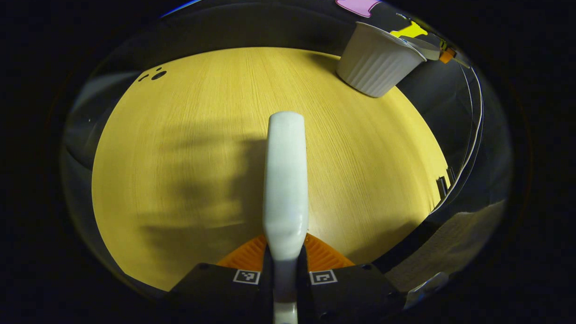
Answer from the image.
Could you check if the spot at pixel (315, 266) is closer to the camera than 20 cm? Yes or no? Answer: Yes.
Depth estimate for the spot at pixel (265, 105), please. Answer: Approximately 0.196 m.
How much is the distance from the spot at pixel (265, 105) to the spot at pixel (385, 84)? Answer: Approximately 0.249 m.
